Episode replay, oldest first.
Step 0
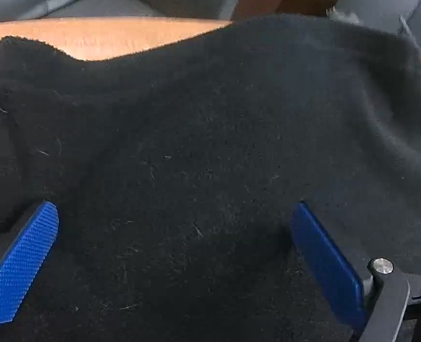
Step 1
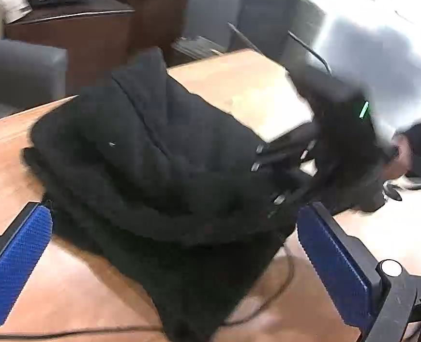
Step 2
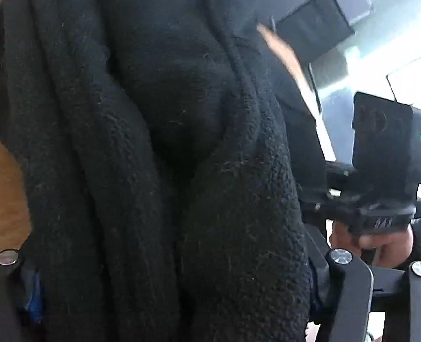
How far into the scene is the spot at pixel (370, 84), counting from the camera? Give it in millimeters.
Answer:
2042
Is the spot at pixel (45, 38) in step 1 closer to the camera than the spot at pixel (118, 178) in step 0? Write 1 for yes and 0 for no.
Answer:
0
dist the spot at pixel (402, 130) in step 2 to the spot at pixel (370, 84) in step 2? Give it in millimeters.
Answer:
2270
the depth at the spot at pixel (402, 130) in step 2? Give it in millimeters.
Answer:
173
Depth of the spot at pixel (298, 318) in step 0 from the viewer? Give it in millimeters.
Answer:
111
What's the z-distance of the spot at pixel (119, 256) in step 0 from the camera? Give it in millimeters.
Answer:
113
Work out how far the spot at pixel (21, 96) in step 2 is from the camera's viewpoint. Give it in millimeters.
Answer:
92
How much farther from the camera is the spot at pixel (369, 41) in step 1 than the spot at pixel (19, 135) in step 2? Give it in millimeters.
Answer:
1764
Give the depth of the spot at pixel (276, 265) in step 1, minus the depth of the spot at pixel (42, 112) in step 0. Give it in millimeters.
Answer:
177
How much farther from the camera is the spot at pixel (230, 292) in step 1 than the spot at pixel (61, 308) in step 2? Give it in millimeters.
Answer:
183
